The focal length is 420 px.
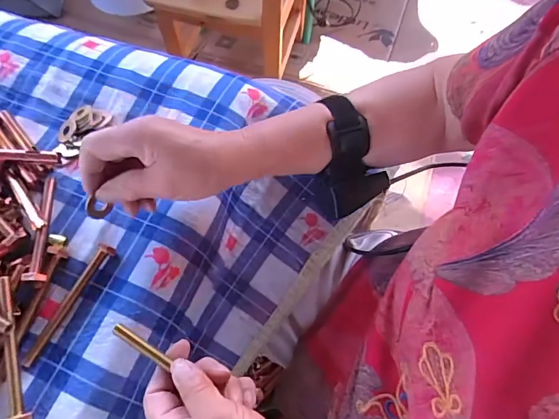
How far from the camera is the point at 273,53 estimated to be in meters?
0.882

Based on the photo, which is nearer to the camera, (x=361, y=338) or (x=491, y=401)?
(x=491, y=401)

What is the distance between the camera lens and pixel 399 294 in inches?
12.11

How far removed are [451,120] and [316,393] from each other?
28.1 centimetres

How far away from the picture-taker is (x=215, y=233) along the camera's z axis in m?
0.392

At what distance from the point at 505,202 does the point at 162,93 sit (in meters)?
0.328

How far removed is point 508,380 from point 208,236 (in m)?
0.257

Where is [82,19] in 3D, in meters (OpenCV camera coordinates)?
(-0.522, -0.505, 1.109)

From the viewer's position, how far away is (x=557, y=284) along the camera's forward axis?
0.194m

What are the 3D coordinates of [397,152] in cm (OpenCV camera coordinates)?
(10.4, -5.1, 37.1)

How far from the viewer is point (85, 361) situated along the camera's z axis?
1.031ft

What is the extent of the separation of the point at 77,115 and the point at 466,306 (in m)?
0.378

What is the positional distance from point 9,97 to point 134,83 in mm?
129

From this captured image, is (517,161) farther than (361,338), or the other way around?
(361,338)

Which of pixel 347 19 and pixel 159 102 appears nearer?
pixel 159 102

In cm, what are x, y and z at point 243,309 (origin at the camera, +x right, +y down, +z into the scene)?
(-3.6, 10.1, 42.3)

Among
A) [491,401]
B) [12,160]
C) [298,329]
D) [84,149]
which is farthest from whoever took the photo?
[298,329]

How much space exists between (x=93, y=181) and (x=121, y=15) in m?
1.056

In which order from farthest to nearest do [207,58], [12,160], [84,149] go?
[207,58]
[12,160]
[84,149]

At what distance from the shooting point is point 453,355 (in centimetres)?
23.0

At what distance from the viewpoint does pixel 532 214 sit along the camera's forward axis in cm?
23.1

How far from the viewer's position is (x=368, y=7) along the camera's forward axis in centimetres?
119.2

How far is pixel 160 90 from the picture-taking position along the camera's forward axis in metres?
0.425
